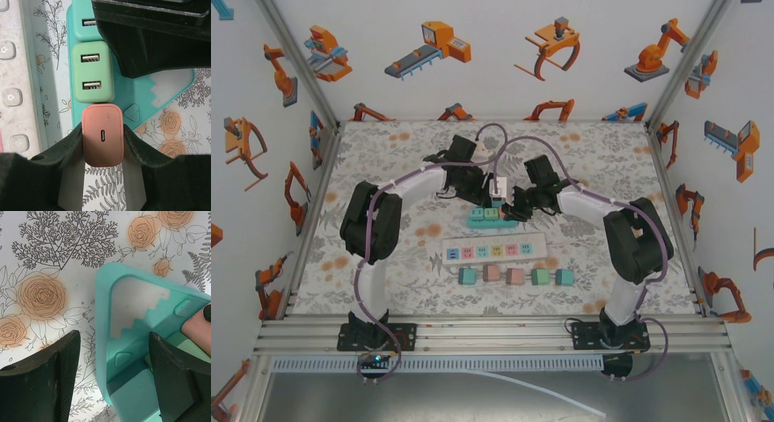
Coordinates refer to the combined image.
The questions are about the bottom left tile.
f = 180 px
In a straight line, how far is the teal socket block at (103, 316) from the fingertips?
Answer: 24 mm from the fingertips.
